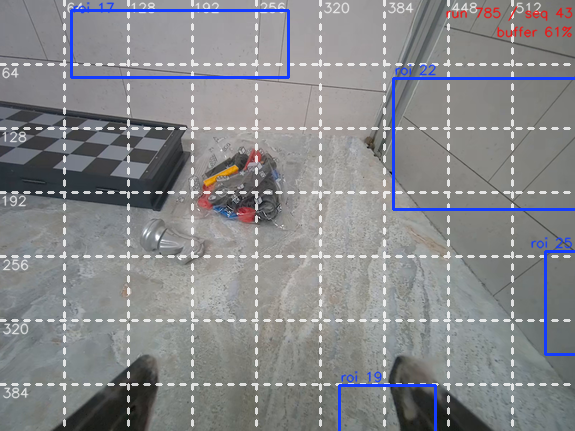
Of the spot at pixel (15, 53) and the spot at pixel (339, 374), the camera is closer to the spot at pixel (339, 374).
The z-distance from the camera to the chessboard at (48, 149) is 9.6 inches.
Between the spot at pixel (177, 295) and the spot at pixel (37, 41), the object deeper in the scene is the spot at pixel (37, 41).
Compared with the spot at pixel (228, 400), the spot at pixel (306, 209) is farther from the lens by 6.1 inches.
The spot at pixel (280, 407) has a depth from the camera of 5.9 inches.
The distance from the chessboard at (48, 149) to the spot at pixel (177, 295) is 8.5 inches.
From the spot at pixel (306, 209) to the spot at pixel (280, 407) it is 7.8 inches.
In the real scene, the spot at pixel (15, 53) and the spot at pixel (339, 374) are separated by 22.1 inches, point to point.
